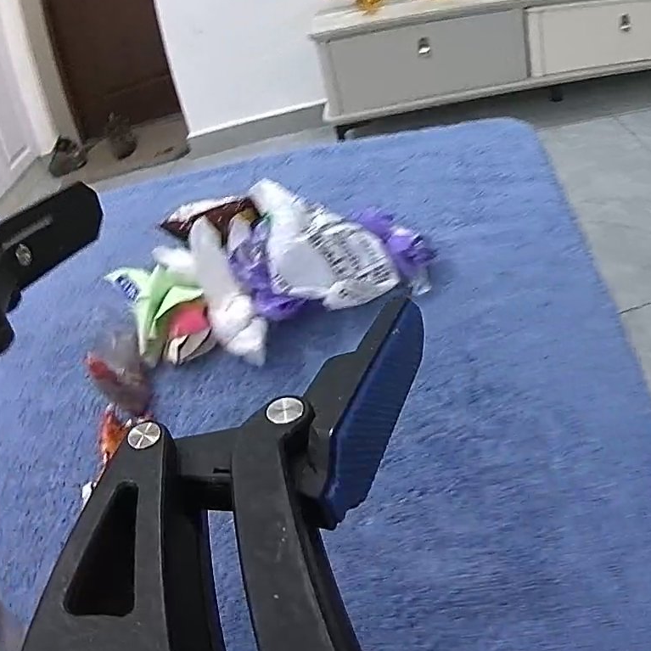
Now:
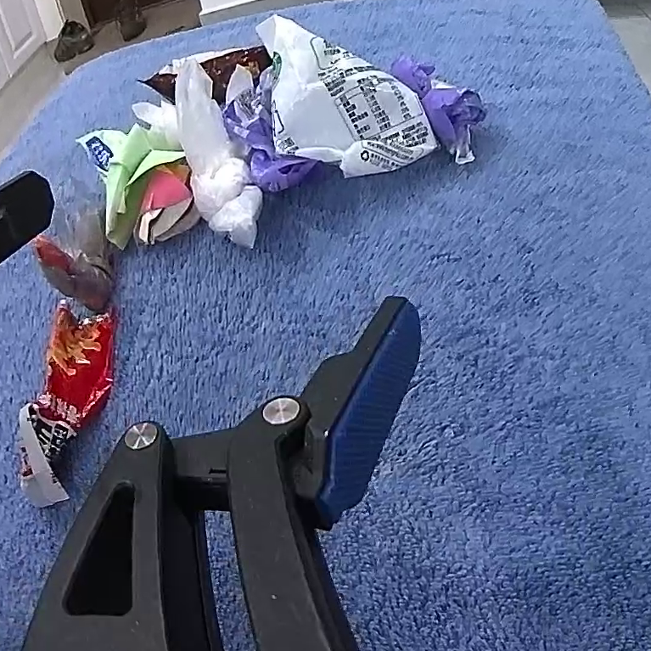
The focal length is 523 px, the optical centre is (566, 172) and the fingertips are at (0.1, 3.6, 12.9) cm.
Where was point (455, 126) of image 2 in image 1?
[412, 264]
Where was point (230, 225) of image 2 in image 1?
[244, 349]
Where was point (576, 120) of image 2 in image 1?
[511, 250]
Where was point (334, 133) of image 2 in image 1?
[318, 275]
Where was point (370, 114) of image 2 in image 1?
[345, 259]
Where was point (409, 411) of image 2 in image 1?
[385, 479]
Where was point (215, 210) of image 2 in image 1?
[230, 337]
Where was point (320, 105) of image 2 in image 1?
[305, 254]
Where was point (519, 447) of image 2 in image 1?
[464, 502]
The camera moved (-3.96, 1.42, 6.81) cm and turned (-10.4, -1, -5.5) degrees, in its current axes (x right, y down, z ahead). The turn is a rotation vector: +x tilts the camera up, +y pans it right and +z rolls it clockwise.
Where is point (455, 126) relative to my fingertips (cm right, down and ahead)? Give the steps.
In image 1: (412, 264)
Lens distortion: too large to triangulate
Depth by eye ≈ 26.0 cm
Right of the camera = (x - centre x) · depth / focal length = (455 - 566) · 26.0 / 523 = -5.5 cm
Down from the camera = (y - centre y) · depth / focal length = (126 - 172) · 26.0 / 523 = -2.3 cm
From the fingertips = (right, down, depth) - fingertips = (-5.5, -2.3, 26.0) - (0.1, 3.6, 12.9) = (-5.6, -5.9, 13.1) cm
Would closing now pinch that exact spot? no
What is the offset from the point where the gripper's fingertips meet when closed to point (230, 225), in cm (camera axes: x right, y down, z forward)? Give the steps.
In image 1: (244, 349)
Lens distortion: too large to triangulate
Depth by eye ≈ 19.4 cm
Right of the camera ≈ -14.7 cm
Down from the camera ≈ 2.3 cm
From the fingertips = (right, down, depth) - fingertips = (-14.7, 2.3, 19.4) - (0.1, 3.6, 12.9) = (-14.8, -1.3, 6.5) cm
Would closing now pinch that exact spot? no
